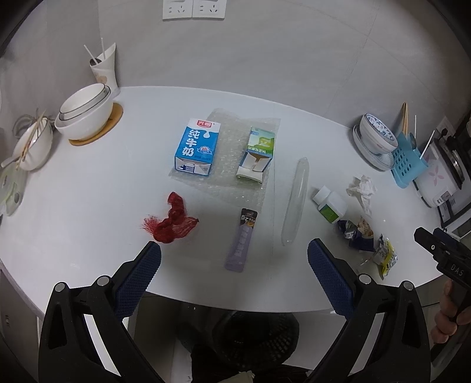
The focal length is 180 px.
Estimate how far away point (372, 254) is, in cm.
29.1
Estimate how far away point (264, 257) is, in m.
0.272
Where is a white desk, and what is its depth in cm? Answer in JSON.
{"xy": [88, 191], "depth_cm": 27.9}
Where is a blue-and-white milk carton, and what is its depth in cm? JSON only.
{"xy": [197, 147], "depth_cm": 30.3}
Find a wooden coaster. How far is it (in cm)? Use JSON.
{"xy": [116, 117], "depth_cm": 38.9}
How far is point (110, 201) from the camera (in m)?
0.280
